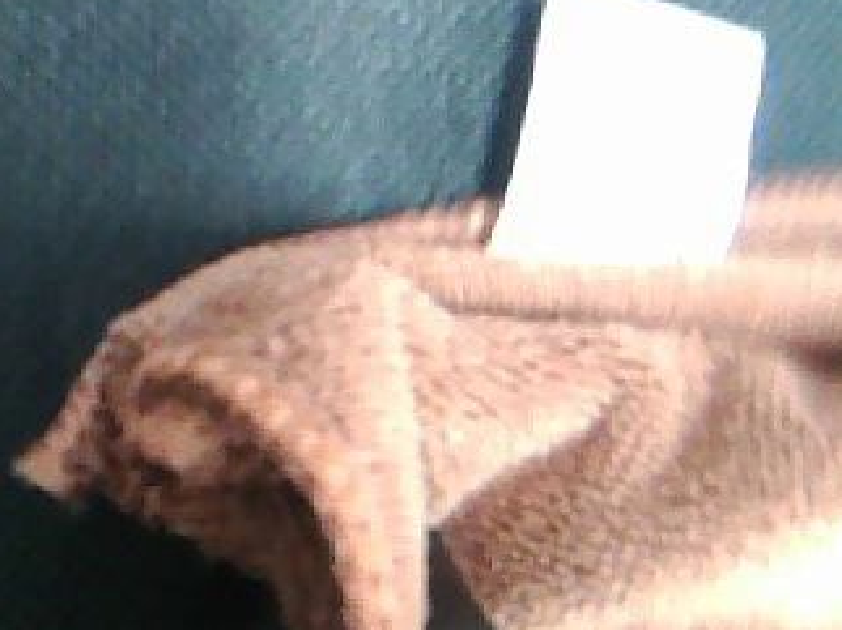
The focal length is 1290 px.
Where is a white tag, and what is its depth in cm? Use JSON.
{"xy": [626, 121], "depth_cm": 12.7}
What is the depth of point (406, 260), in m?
0.118
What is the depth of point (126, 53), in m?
0.116
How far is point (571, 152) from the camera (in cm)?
12.5
